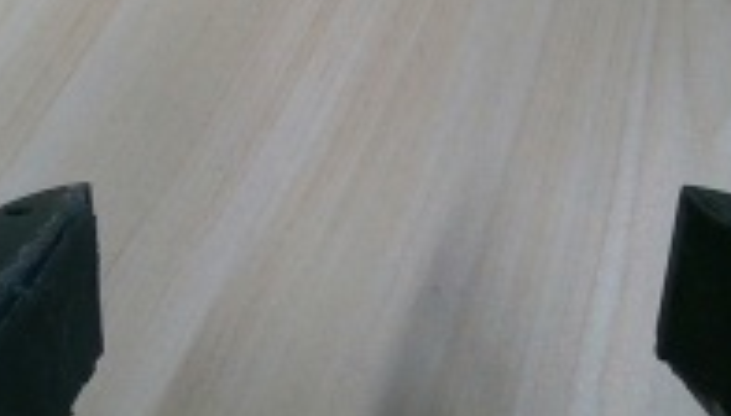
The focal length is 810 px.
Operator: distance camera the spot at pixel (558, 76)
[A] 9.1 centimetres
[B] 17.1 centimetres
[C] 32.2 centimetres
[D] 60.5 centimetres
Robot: B
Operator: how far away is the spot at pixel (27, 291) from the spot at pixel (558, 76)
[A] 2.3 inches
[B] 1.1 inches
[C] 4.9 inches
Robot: C
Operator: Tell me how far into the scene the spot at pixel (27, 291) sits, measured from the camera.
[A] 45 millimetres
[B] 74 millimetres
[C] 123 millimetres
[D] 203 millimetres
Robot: B
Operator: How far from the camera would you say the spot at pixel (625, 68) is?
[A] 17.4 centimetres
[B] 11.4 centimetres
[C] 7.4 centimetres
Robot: A
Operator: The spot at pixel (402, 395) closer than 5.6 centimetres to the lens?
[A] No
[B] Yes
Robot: A
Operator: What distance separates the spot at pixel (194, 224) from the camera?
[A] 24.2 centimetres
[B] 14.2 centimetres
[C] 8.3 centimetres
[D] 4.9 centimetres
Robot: B
